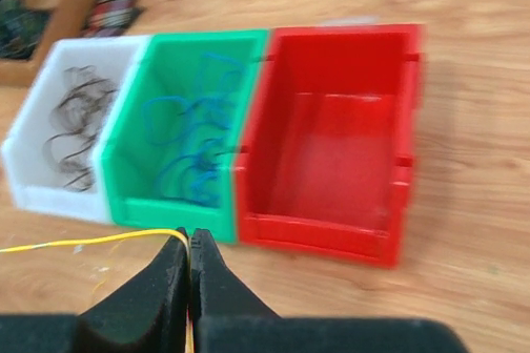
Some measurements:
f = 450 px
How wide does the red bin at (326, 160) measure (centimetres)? approximately 12.0 centimetres
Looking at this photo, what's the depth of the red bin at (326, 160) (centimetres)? approximately 40.0 centimetres
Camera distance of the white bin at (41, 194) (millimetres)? approximately 439 millimetres
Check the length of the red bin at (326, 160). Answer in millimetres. approximately 181 millimetres
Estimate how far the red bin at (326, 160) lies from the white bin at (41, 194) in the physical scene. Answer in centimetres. approximately 27.2 centimetres
